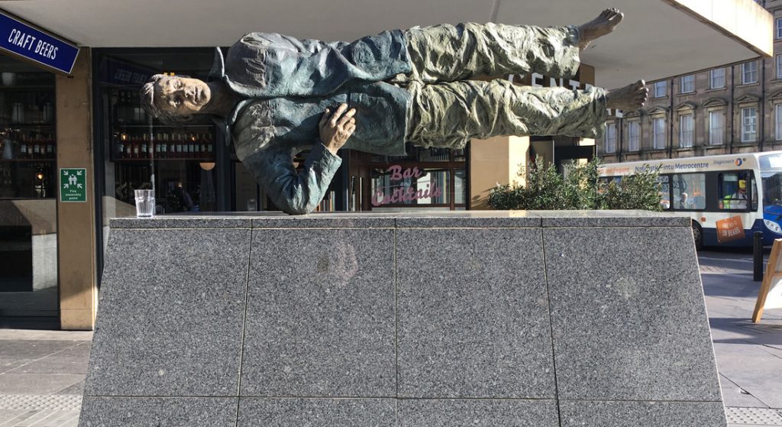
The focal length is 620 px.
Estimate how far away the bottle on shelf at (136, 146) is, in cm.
900.8
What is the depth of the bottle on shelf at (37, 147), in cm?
895.3
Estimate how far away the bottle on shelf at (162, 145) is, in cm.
900.8
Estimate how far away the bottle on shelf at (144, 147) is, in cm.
903.1
